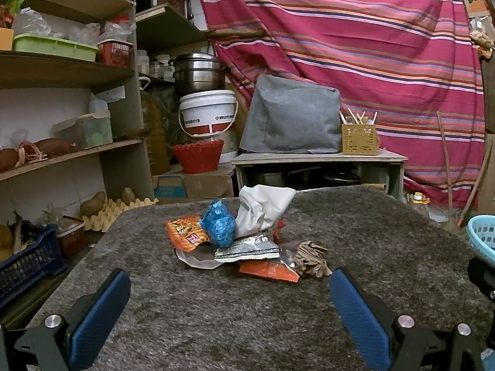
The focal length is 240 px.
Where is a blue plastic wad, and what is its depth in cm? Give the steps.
Location: (219, 223)
Opposite edges: (208, 207), (231, 243)
Size in pixels = √((231 - 208)² + (243 - 207)²) = 43 px
True size ≈ 5.8 cm
Depth = focal length × true size / size in pixels = 240 × 5.8 / 43 = 32.4 cm
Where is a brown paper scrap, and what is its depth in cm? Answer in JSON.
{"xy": [311, 259], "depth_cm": 29.7}
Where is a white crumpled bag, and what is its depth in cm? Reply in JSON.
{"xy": [262, 208], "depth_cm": 33.9}
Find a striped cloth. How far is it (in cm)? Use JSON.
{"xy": [347, 50], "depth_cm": 106.4}
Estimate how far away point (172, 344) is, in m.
0.225
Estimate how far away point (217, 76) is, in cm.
116.2
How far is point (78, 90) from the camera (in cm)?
81.9
